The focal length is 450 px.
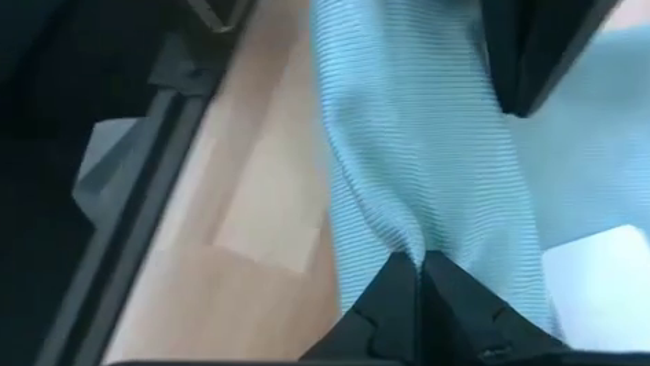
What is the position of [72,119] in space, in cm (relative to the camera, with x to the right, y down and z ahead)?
(-25.2, -6.4, 46.9)

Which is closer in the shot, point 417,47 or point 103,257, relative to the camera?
point 417,47

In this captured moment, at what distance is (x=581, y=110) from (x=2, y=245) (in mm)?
459

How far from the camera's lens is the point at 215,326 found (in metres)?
0.147

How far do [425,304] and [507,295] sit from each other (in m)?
0.039

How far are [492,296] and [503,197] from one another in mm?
43

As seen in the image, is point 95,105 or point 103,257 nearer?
point 103,257

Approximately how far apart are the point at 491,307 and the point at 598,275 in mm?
79

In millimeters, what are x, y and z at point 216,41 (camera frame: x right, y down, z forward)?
(-38, -50, 162)

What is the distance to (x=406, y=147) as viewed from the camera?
0.360 feet

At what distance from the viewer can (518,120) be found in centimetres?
13.8

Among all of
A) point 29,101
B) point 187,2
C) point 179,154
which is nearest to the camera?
point 187,2

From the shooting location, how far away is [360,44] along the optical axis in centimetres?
10.8

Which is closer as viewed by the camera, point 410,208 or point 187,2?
point 410,208

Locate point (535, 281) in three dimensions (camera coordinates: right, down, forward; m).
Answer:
(0.056, 0.026, 0.114)

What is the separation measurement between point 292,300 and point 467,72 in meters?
0.087

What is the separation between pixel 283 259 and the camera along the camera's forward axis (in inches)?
5.85

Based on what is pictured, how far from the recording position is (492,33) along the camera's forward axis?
0.329ft

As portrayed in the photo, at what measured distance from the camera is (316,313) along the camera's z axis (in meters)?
0.142

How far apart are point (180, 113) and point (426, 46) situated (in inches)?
3.86

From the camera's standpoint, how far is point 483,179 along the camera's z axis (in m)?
0.112

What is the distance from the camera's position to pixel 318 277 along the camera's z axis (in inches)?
5.70

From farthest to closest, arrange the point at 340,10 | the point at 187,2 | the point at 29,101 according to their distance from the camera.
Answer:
1. the point at 29,101
2. the point at 187,2
3. the point at 340,10
